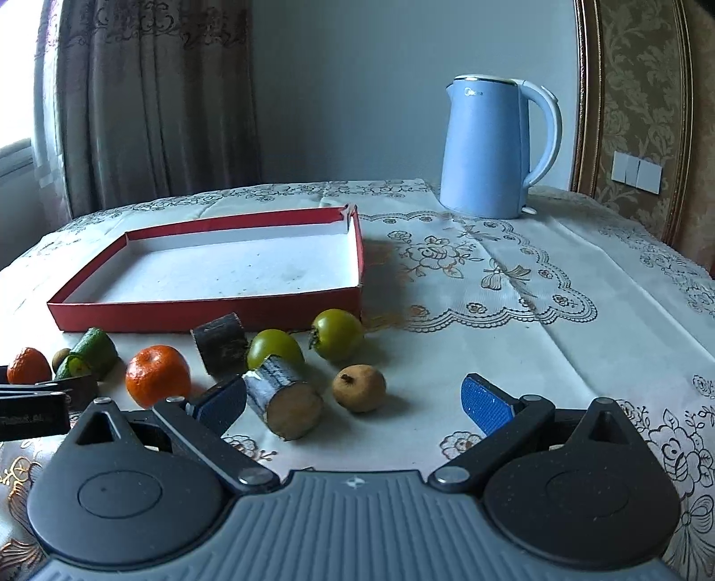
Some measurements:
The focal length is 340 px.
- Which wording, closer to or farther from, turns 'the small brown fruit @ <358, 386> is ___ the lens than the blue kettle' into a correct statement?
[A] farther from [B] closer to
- [B] closer to
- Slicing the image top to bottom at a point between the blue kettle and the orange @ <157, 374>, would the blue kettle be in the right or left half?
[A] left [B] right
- [B] right
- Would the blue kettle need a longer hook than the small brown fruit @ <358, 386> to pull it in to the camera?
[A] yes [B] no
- [A] yes
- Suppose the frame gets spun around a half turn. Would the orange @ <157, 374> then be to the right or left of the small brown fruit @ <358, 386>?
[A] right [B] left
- [A] right
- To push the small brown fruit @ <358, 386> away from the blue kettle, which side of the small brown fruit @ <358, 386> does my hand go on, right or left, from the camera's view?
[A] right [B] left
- [A] right
